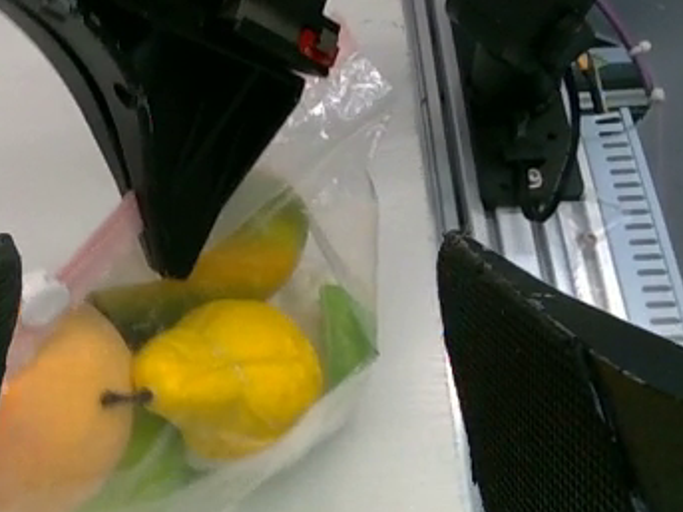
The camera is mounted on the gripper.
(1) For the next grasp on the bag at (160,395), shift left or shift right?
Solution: left
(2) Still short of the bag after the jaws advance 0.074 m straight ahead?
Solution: no
